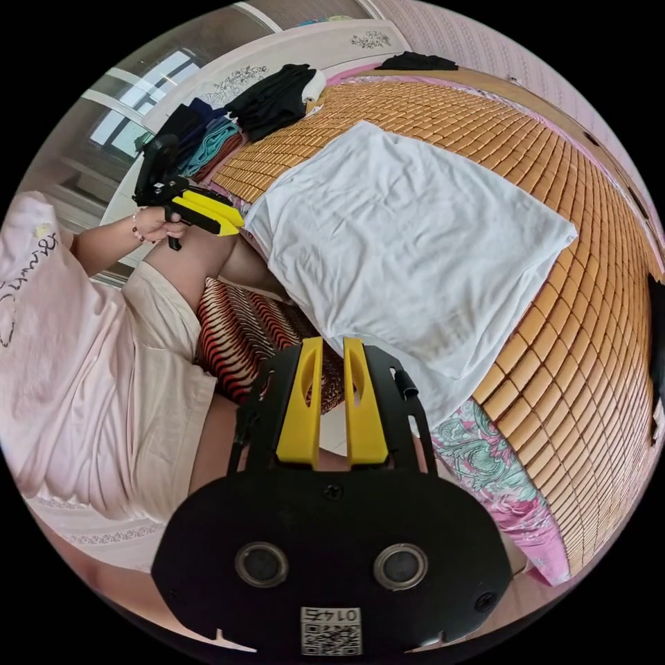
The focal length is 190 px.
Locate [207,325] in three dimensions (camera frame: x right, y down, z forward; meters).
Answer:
(-0.220, -0.021, 0.301)

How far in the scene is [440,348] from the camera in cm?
16.8

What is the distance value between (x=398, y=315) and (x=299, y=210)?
0.729 feet

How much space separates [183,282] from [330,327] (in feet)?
0.982

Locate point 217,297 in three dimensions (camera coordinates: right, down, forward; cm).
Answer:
(-22.4, -7.9, 33.7)

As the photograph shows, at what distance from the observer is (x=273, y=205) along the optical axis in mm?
277

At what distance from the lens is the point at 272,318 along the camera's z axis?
1.337ft

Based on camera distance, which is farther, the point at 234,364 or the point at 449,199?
the point at 234,364

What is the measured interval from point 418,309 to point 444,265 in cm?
5.6

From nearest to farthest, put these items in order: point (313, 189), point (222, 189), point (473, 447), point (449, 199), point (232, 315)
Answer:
point (473, 447)
point (449, 199)
point (313, 189)
point (232, 315)
point (222, 189)

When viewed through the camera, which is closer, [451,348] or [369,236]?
[451,348]

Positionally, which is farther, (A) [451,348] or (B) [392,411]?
(A) [451,348]

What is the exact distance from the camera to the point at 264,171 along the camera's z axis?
0.348 metres

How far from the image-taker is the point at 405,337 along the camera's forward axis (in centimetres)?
18.7

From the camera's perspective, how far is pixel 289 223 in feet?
0.869

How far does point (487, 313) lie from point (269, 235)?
33.1cm

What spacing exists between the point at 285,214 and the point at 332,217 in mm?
90

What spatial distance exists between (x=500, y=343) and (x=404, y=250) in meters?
0.139

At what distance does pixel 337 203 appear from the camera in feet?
0.783

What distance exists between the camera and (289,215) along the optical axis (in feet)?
0.874

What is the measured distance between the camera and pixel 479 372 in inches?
5.93

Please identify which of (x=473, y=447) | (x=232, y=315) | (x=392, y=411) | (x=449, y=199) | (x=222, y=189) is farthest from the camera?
(x=222, y=189)

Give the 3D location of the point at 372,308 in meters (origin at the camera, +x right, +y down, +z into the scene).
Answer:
(0.043, -0.031, 0.203)
